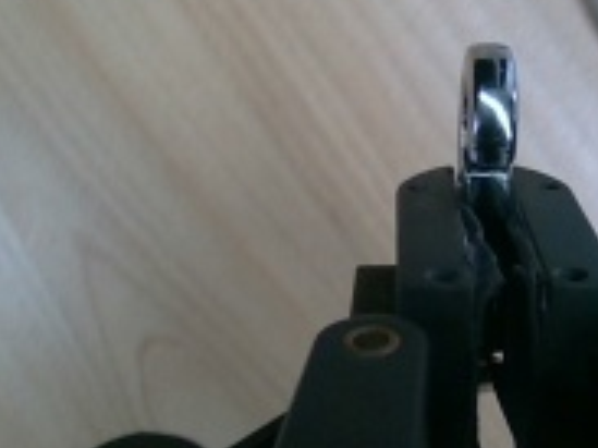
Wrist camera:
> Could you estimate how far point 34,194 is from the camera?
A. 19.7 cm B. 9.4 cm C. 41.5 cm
A
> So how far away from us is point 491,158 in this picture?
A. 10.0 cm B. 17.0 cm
A
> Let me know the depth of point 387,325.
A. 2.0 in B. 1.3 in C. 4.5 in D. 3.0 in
D
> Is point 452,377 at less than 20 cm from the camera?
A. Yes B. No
A
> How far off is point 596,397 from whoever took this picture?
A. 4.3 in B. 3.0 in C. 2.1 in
B
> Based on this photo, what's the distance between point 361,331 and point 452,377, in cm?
1.2 cm
